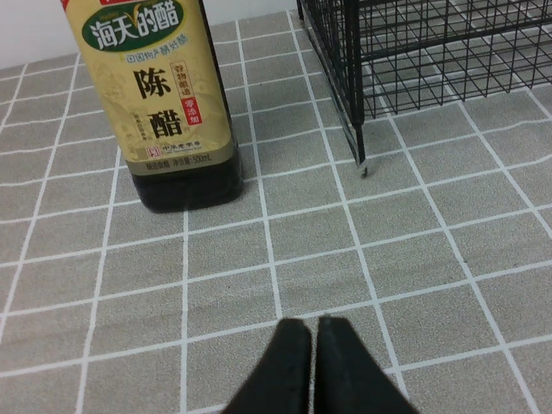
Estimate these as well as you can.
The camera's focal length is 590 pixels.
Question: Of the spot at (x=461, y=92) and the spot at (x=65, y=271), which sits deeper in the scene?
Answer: spot at (x=461, y=92)

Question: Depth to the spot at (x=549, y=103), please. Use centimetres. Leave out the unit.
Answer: 41.0

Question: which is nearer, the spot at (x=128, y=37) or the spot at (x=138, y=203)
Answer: spot at (x=128, y=37)

